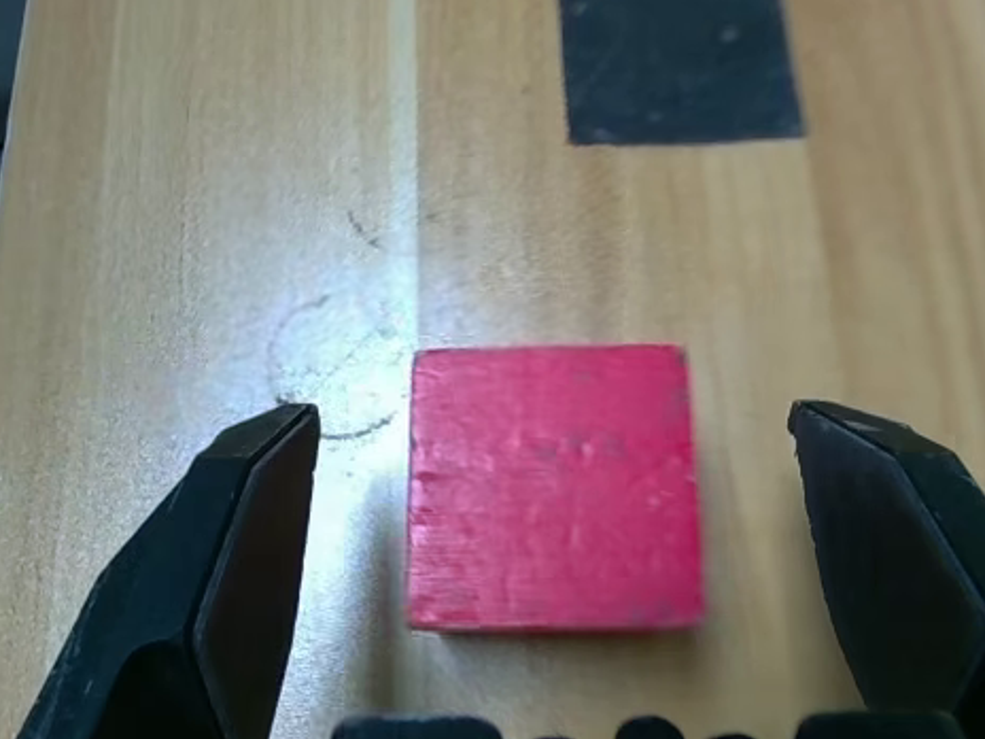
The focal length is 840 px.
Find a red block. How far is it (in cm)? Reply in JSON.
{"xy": [553, 470], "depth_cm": 11.5}
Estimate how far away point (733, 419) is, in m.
0.16
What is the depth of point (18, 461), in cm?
16.5
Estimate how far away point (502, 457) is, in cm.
11.6
